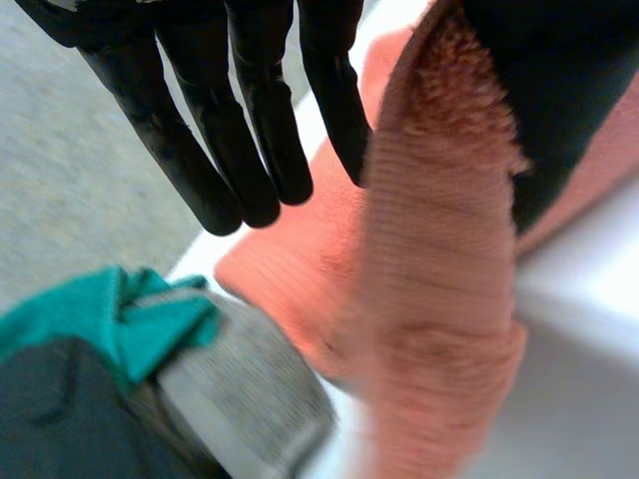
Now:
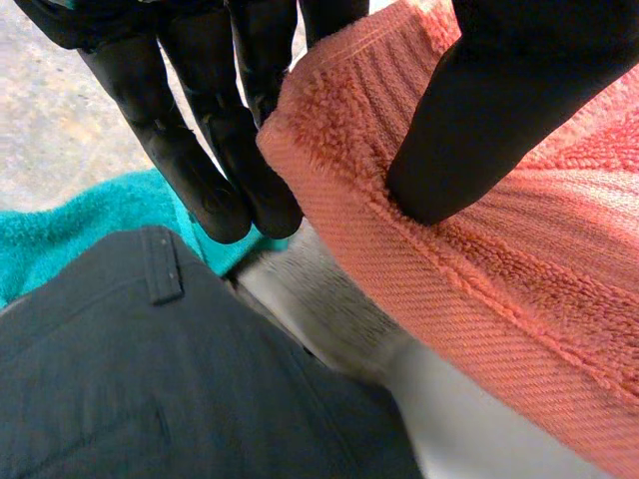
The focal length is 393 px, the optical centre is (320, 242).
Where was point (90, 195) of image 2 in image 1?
[26, 304]
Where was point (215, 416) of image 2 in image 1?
out of view
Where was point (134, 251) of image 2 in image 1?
[32, 367]
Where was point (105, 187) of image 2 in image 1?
[41, 296]
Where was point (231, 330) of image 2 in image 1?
[104, 450]
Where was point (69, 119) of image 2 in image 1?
[47, 224]
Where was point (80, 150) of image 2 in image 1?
[58, 251]
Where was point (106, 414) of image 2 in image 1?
out of view
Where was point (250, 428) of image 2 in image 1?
out of view
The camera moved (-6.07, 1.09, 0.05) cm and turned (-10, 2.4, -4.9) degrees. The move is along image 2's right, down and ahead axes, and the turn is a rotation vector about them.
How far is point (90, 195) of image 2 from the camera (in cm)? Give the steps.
In image 1: (26, 304)
Lens distortion: small
Without the rotation = (26, 304) rotated by (10, -2.4, 4.9) degrees = (0, 209)
Disparity in x = 0 - 90 = -90 px
Pixels from centre = 0 - 320 = -320 px
Depth = (focal length · move right - pixels from centre · move ahead) / disparity = (393 · (-6.07) - (-320) · 0.05) / (-90) = (-2385.51 - (-16)) / (-90) = -2369.51 / (-90) = 26.3 cm
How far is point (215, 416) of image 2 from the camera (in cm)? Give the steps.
In image 1: out of view, so can't triangulate
Estimated depth ≈ 14.2 cm
